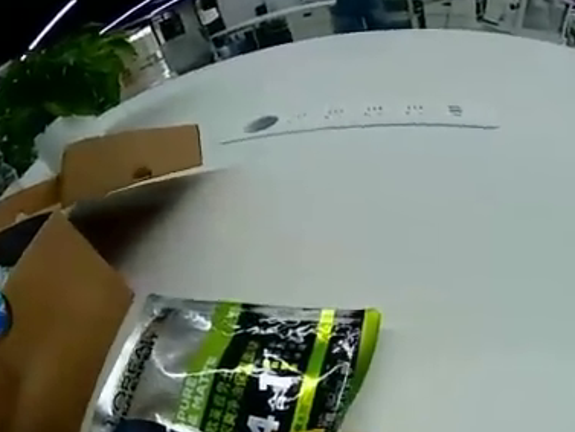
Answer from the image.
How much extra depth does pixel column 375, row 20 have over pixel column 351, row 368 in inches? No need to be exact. 77
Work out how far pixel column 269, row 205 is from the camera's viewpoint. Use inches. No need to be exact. 10
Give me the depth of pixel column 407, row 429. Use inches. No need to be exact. 4
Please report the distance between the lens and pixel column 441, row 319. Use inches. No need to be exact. 5
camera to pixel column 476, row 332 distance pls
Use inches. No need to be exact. 5
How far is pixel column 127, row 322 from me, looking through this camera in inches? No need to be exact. 8
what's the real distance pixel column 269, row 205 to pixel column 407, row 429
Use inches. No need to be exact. 7
